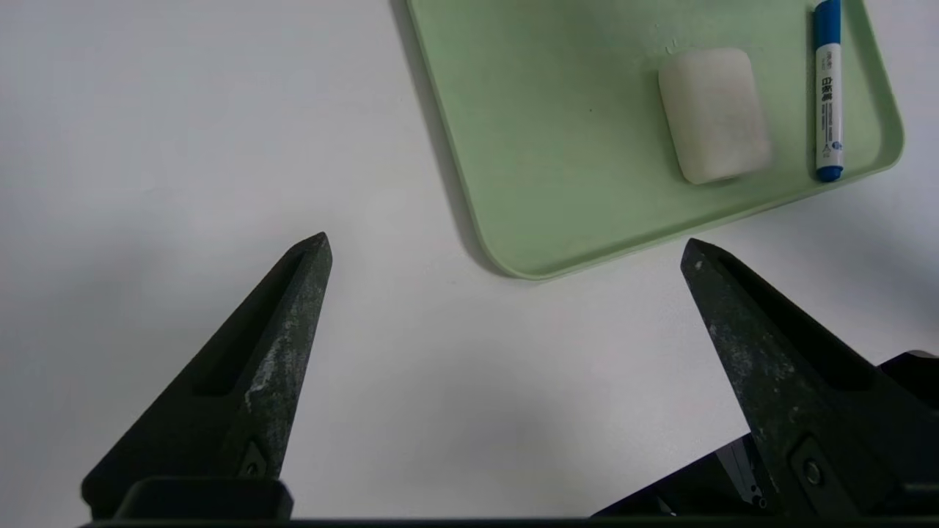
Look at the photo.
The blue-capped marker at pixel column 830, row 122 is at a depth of 35.1 cm.
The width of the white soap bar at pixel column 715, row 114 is 6.3 cm.
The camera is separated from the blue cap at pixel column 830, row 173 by 34.6 cm.
